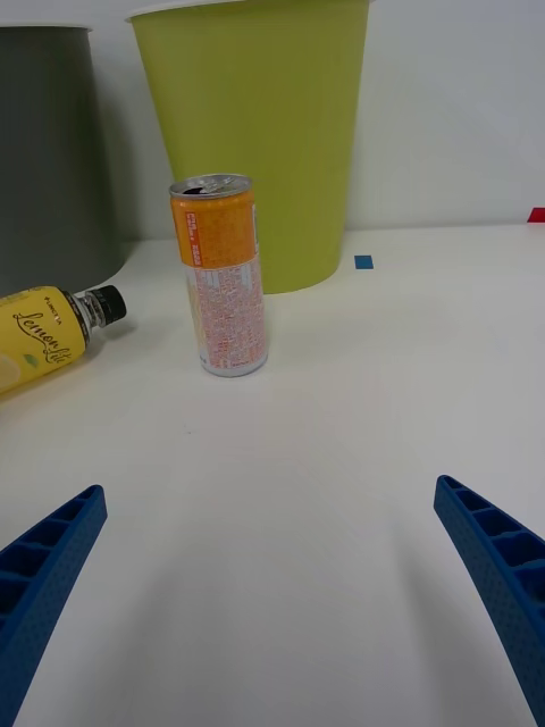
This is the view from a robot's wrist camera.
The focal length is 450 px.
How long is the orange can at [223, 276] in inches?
5.4
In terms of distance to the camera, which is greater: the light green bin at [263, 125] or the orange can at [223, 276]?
light green bin
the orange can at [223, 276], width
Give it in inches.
2.0
